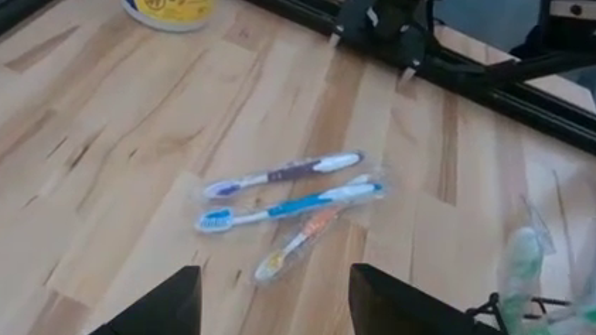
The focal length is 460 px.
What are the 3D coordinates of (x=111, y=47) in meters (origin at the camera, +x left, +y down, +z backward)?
(0.197, -0.127, -0.469)

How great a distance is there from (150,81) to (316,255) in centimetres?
24.1

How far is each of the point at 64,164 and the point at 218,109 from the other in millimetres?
165

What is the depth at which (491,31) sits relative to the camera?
291.4 centimetres

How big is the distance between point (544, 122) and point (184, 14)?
1.602 ft

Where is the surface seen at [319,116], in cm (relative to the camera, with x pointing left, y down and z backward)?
(-2.1, -5.5, -51.6)

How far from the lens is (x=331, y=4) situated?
66.7 centimetres

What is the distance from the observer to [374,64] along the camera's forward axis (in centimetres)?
63.3

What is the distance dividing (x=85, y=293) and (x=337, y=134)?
30.5 centimetres

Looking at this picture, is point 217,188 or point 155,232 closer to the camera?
point 155,232

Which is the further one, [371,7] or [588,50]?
[371,7]

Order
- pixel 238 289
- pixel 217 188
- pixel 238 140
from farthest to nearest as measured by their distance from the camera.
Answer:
pixel 238 140, pixel 217 188, pixel 238 289

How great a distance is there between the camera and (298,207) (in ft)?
1.313

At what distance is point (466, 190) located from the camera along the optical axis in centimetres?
51.9

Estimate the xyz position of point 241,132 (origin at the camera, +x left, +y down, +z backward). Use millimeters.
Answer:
(57, -35, -455)

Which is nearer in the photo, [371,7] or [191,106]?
[191,106]

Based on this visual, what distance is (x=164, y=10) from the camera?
1.620ft

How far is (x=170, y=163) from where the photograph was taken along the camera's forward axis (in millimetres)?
396

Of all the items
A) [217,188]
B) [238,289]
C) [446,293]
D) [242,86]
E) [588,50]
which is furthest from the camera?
[242,86]

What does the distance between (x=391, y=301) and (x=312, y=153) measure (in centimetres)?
38.7

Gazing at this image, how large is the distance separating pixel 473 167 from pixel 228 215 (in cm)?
32.0

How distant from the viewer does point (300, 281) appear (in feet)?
1.194

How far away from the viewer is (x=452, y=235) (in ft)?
1.520
